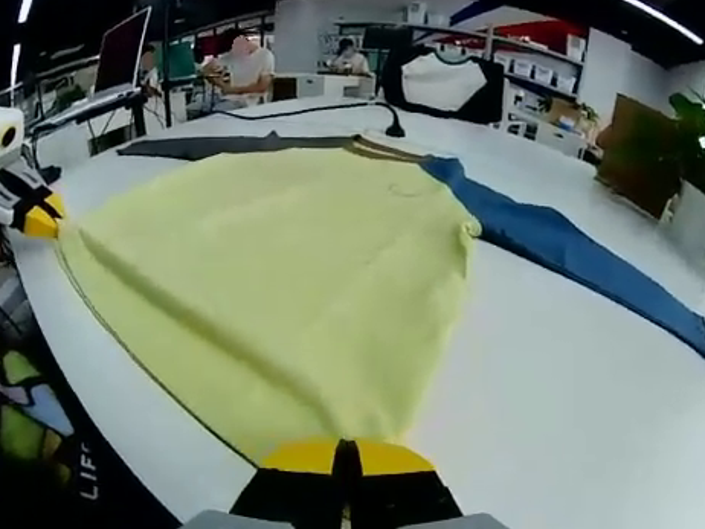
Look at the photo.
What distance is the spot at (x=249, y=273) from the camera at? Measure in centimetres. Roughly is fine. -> 20
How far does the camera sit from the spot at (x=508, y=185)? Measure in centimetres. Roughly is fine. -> 42
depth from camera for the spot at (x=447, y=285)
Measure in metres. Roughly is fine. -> 0.20
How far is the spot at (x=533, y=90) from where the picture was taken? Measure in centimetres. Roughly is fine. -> 364
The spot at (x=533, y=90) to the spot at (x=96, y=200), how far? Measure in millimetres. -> 5079
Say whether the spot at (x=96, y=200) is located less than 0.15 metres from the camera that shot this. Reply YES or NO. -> NO.
